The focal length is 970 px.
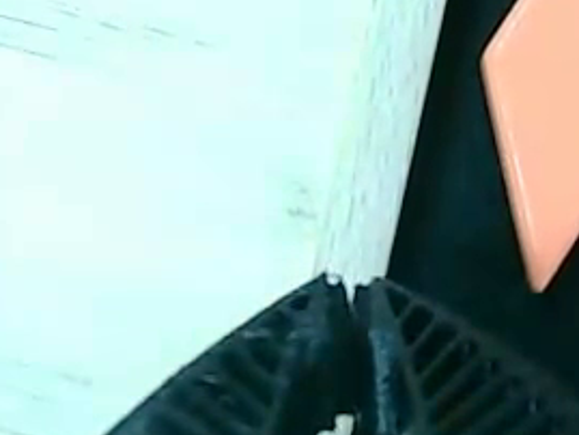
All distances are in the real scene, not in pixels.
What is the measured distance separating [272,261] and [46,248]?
3.3 centimetres

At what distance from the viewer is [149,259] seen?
0.483 feet

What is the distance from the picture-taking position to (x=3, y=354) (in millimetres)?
151

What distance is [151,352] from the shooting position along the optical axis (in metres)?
0.148

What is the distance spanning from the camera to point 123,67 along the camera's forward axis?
14.7 centimetres

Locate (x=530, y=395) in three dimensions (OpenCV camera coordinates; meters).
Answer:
(0.027, 0.020, 0.106)

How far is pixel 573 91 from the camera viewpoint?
0.131 m

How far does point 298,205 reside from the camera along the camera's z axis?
0.472ft

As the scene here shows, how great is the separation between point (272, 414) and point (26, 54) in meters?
0.072

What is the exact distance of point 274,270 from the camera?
0.145 m

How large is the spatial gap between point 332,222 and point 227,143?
0.76 inches

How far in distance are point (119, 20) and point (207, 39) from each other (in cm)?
1.3

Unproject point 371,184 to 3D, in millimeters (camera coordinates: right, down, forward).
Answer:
(12, -5, 142)

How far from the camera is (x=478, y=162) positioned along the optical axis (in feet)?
0.464

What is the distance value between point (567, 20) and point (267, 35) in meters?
0.043

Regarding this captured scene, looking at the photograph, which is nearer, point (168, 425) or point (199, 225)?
point (168, 425)

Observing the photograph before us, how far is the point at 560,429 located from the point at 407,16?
6.5cm

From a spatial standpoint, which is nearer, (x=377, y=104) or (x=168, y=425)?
(x=168, y=425)

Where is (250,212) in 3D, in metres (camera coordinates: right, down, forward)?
(-0.006, -0.001, 0.145)

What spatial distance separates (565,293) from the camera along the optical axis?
141mm
